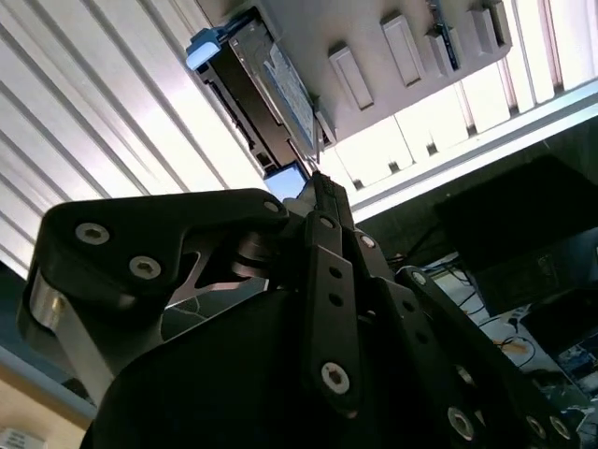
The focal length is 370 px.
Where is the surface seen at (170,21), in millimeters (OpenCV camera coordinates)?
(-105, -165, 301)

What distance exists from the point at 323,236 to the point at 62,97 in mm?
337

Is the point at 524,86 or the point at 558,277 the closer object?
the point at 524,86

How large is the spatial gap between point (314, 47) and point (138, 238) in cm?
27.0

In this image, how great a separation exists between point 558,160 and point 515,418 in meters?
1.341

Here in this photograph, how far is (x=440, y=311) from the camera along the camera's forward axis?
106 mm

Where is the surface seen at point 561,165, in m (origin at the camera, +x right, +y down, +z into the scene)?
(0.815, -0.177, 1.133)

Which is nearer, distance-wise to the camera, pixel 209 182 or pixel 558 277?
pixel 209 182

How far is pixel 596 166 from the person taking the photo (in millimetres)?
1227

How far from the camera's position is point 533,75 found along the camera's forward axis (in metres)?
0.320

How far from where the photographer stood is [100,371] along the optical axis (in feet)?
0.219

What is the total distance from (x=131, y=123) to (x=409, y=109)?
0.856ft

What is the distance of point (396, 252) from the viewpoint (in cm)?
144.4

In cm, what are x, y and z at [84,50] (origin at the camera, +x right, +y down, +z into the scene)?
(-18.3, -14.8, 31.3)

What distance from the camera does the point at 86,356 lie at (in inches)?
2.76

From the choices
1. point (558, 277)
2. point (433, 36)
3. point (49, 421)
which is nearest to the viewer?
point (433, 36)

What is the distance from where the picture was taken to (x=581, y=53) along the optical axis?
0.310 meters

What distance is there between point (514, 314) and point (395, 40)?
1.528 m

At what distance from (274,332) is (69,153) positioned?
37.5cm

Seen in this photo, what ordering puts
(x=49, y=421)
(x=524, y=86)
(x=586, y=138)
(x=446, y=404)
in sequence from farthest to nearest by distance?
(x=586, y=138) > (x=49, y=421) > (x=524, y=86) > (x=446, y=404)

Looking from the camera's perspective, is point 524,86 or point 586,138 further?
point 586,138

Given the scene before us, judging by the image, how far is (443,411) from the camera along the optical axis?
2.60 inches

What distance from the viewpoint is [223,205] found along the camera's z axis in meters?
0.104
